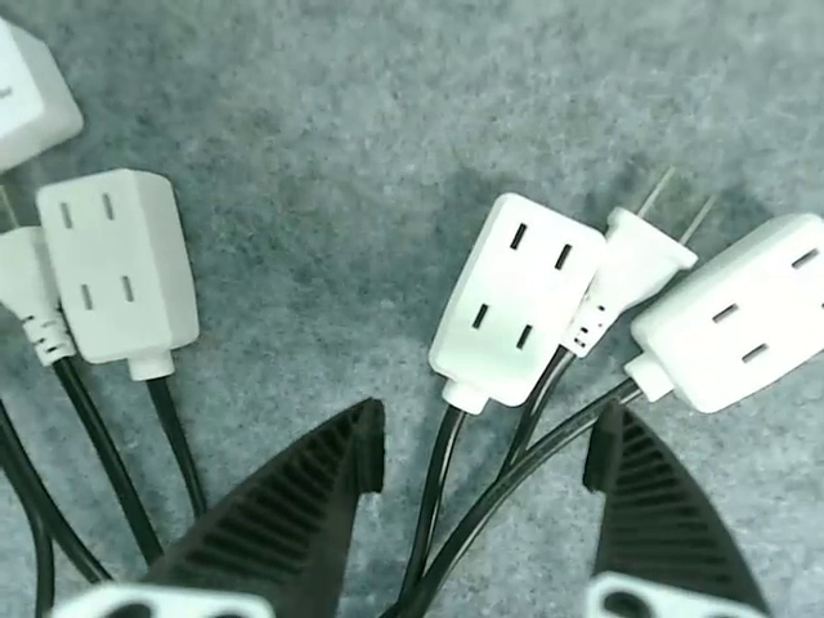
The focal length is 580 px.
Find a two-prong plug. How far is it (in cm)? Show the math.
Position in the image: (637, 256)
Edge pixels: (607, 233), (656, 292)
Apparent size = sqrt((656 - 607)**2 + (292 - 233)**2) = 77 px
Physical size ~ 2.0 cm
Distance = focal length * physical size / apparent size = 580 * 2.0 / 77 = 15.1 cm
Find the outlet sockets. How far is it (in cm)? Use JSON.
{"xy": [515, 298], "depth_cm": 14.1}
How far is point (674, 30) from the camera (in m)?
0.149
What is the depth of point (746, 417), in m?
0.161
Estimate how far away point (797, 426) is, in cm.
16.0
